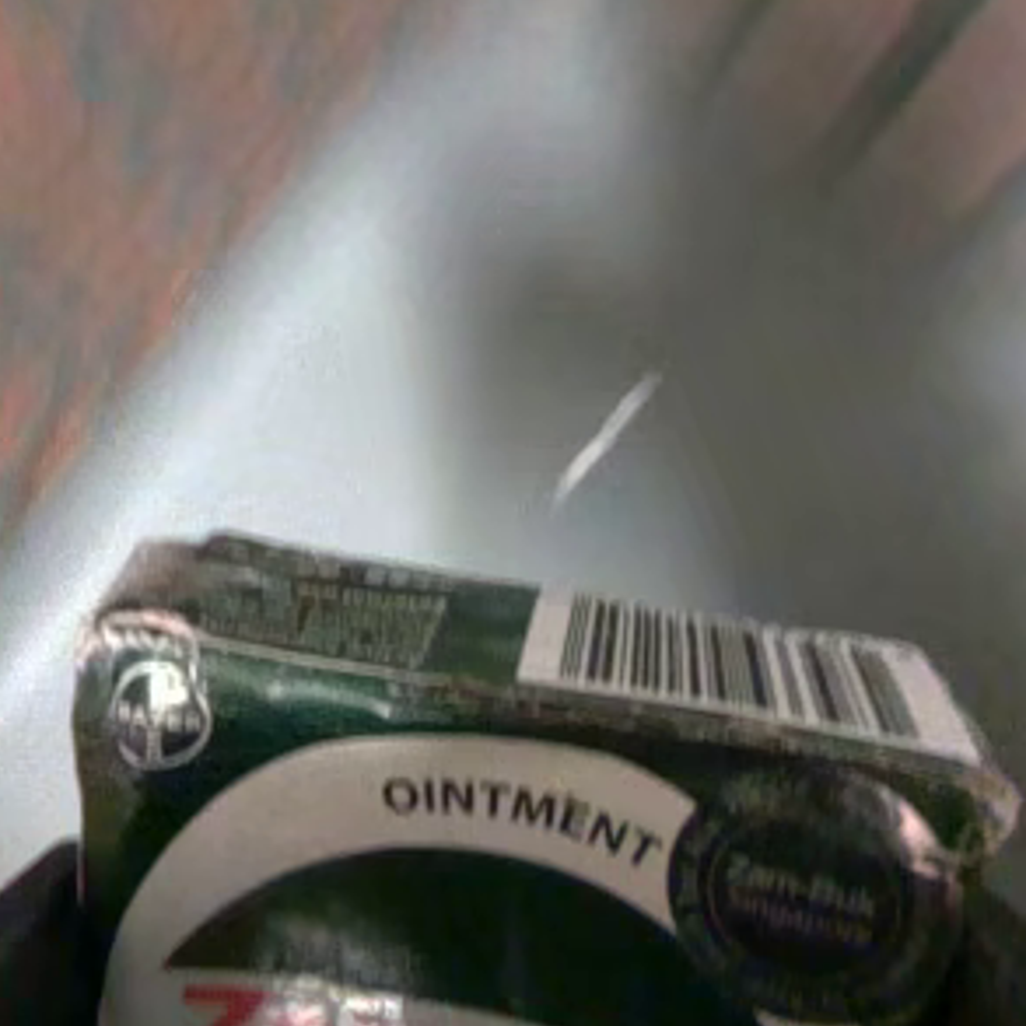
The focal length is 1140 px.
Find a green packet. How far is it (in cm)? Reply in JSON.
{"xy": [541, 845], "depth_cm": 7.4}
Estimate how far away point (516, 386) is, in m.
0.290
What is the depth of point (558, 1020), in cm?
7.5
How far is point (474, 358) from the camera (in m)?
0.291
